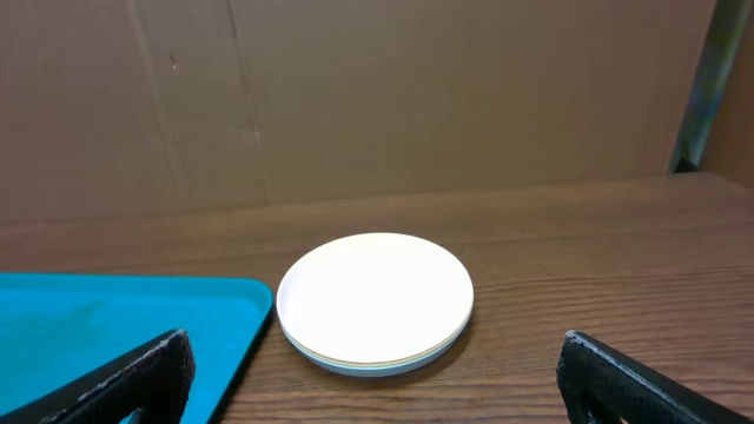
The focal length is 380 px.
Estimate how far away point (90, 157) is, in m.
0.616
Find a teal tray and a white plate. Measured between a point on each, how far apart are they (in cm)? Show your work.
Teal tray: pixel (77, 318), depth ≈ 40.2 cm
White plate: pixel (375, 293), depth ≈ 38.8 cm
Difference in the image plane ≈ 31.8 cm
Depth difference = 40.2 − 38.8 = 1.4 cm
Straight-line distance = √(difference in the image plane² + depth difference²) = √(31.8² + 1.4²) = 31.8 cm
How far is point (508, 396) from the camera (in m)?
0.282
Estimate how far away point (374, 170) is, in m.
0.623
